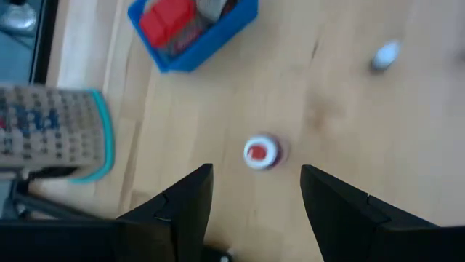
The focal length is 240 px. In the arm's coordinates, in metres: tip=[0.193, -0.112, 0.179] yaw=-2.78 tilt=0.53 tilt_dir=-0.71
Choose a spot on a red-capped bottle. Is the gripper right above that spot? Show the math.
Red-capped bottle: at (259, 152)
Going straight down, the gripper lands at: (286, 165)
Error right in the image: about -0.015 m
Error up in the image: about 0.013 m
Image right, in the arm's axes = (cos(yaw), sin(yaw)) = (cos(-2.78), sin(-2.78)) = (-0.935, -0.354)
Image up, in the arm's axes = (-sin(yaw), cos(yaw)) = (0.354, -0.935)
Move = error right * image right + error up * image up = -0.015 * (-0.935, -0.354) + 0.013 * (0.354, -0.935) = (0.019, -0.007) m
Goal = tip + move = (0.193, -0.112) + (0.019, -0.007) = (0.212, -0.119) m
Length of the move = sqrt(0.019^2 + (-0.007)^2) = 0.02025 m
Lined up (within 0.02 m)? 0.02025 >= 0.02, so no
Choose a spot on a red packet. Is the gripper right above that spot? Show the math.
Red packet: at (167, 17)
Going straight down, the gripper lands at: (286, 165)
Error right in the image: about -0.117 m
Error up in the image: about 0.163 m
Image right, in the arm's axes = (cos(yaw), sin(yaw)) = (cos(-2.78), sin(-2.78)) = (-0.935, -0.354)
Image up, in the arm's axes = (-sin(yaw), cos(yaw)) = (0.354, -0.935)
Move = error right * image right + error up * image up = -0.117 * (-0.935, -0.354) + 0.163 * (0.354, -0.935) = (0.167, -0.111) m
Goal = tip + move = (0.193, -0.112) + (0.167, -0.111) = (0.360, -0.223) m
Length of the move = sqrt(0.167^2 + (-0.111)^2) = 0.201 m
Lined up (within 0.02 m)? 0.201 >= 0.02, so no
